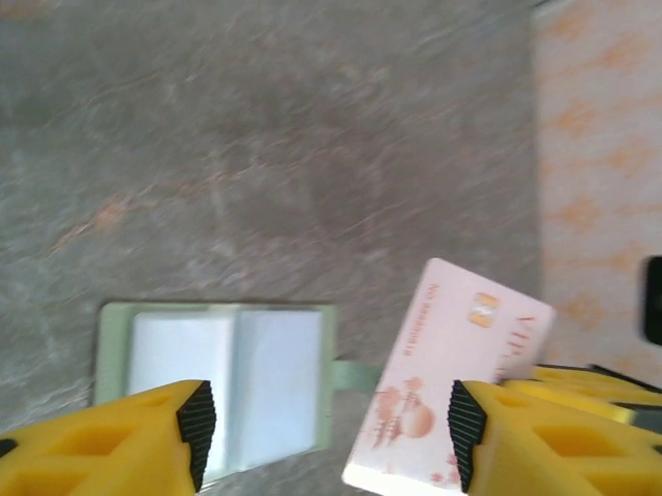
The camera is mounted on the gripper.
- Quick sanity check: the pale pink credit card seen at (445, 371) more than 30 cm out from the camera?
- no
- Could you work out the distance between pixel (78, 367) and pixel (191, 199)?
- about 10.5 cm
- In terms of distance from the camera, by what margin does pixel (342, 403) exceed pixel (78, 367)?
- about 11.8 cm
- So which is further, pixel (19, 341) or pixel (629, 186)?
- pixel (629, 186)
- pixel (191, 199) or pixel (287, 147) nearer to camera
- pixel (191, 199)
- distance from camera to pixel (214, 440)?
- about 23.8 cm
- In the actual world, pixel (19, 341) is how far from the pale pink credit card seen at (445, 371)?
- about 18.6 cm
